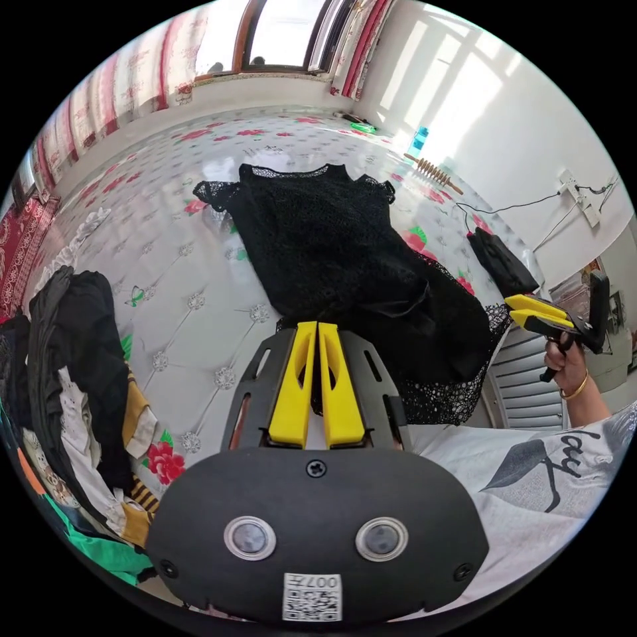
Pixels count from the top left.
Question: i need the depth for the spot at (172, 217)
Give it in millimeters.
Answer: around 329 mm

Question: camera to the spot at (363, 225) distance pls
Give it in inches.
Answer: around 14 in

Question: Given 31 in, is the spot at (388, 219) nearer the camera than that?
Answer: yes

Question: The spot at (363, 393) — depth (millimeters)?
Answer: around 76 mm

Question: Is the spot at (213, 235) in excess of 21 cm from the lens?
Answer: yes

